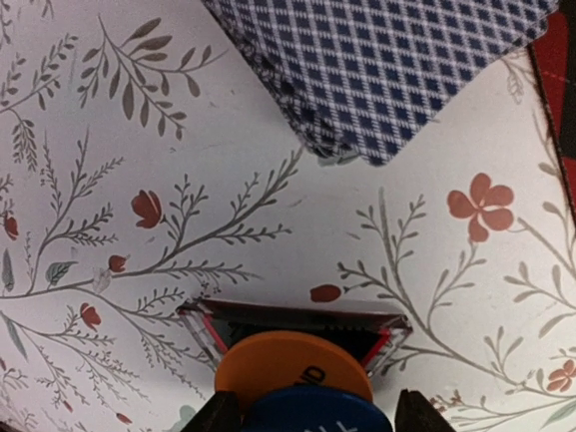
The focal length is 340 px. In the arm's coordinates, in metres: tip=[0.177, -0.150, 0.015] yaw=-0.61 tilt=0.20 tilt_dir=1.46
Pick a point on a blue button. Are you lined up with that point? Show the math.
Blue button: pixel (302, 431)
Where the gripper would land: (317, 407)
Offset right in the picture: about -0.004 m
Offset up in the picture: about -0.005 m
Picture right, in the arm's axes = (cos(yaw), sin(yaw)) = (cos(-0.61), sin(-0.61)) = (0.820, -0.573)
Picture up, in the arm's axes = (-sin(yaw), cos(yaw)) = (0.573, 0.820)
Move = offset right * picture right + offset up * picture up = -0.004 * (0.820, -0.573) + (-0.005) * (0.573, 0.820) = (-0.006, -0.002) m
Goal = tip + move = (0.177, -0.150) + (-0.006, -0.002) = (0.171, -0.152) m
Distance to move = sqrt((-0.006)^2 + (-0.002)^2) = 0.006 m
Lined up (within 0.02 m)? 0.006 < 0.02, so yes
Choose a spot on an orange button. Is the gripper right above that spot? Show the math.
Orange button: pixel (265, 363)
Where the gripper would land: (317, 407)
Offset right in the picture: about -0.014 m
Offset up in the picture: about 0.018 m
Picture right, in the arm's axes = (cos(yaw), sin(yaw)) = (cos(-0.61), sin(-0.61)) = (0.820, -0.573)
Picture up, in the arm's axes = (-sin(yaw), cos(yaw)) = (0.573, 0.820)
Move = offset right * picture right + offset up * picture up = -0.014 * (0.820, -0.573) + 0.018 * (0.573, 0.820) = (-0.001, 0.023) m
Goal = tip + move = (0.177, -0.150) + (-0.001, 0.023) = (0.176, -0.127) m
Distance to move = sqrt((-0.001)^2 + 0.023^2) = 0.023 m
Lined up (within 0.02 m)? 0.023 >= 0.02, so no
